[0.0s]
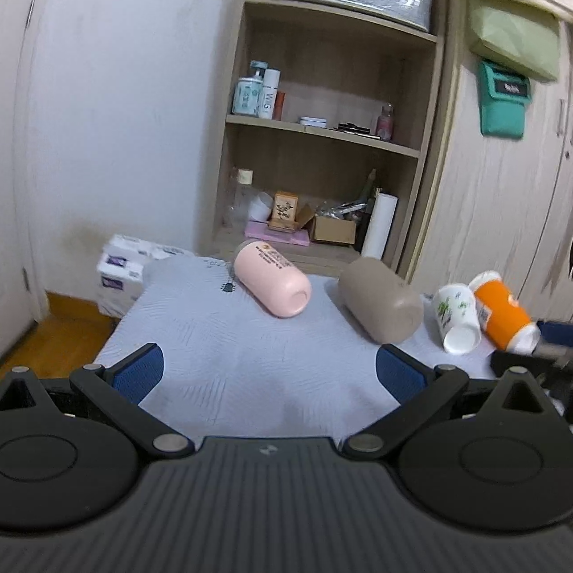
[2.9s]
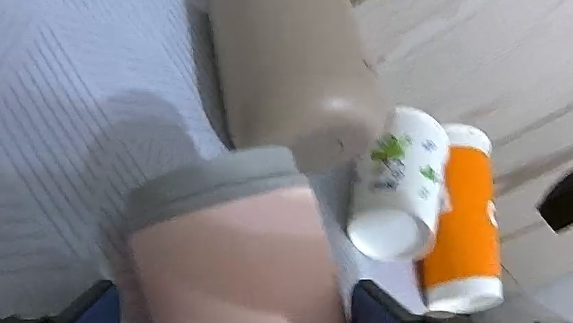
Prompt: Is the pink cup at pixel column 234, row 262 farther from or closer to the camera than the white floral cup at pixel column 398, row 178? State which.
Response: closer

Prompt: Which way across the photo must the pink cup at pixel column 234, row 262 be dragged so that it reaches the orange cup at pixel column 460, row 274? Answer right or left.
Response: right

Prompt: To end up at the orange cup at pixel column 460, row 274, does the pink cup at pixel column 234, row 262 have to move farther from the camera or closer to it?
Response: farther

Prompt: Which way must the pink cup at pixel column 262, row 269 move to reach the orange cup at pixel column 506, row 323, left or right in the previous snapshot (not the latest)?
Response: right

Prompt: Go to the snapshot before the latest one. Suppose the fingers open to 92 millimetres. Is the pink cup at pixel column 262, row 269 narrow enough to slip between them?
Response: Yes

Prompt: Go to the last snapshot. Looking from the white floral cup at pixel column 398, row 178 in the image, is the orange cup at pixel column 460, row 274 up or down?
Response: down

